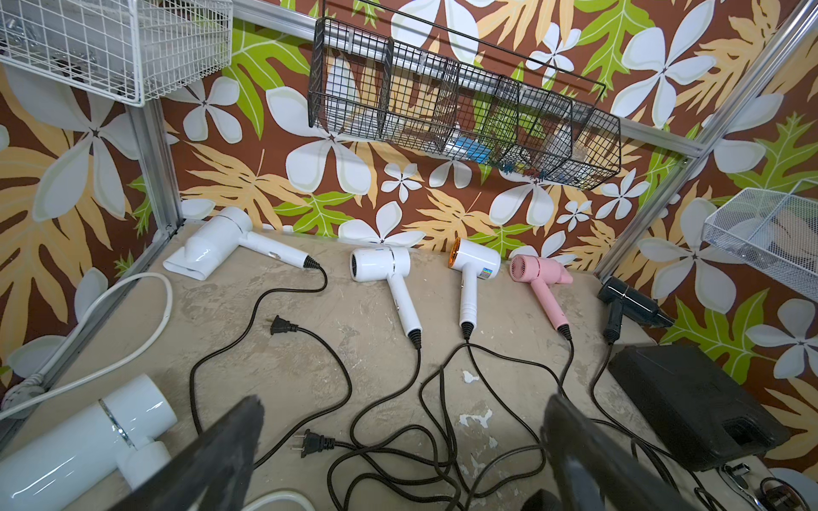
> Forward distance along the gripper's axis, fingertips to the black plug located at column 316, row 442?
6.1 inches
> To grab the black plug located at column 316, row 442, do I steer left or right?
left
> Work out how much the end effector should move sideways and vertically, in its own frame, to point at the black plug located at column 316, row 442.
left by 4.4 inches / down by 10.7 inches
